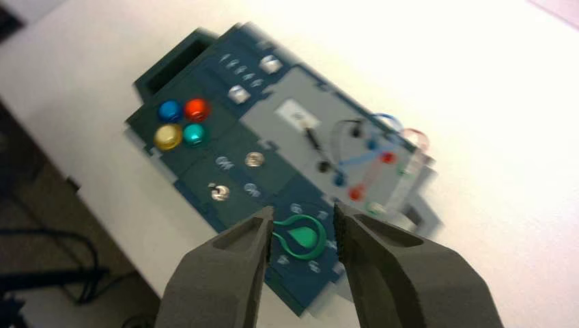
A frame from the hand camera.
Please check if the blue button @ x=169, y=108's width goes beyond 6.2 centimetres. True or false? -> false
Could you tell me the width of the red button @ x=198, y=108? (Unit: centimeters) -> 3.0
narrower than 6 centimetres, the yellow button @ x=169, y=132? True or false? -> true
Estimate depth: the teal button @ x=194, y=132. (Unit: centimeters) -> 33.8
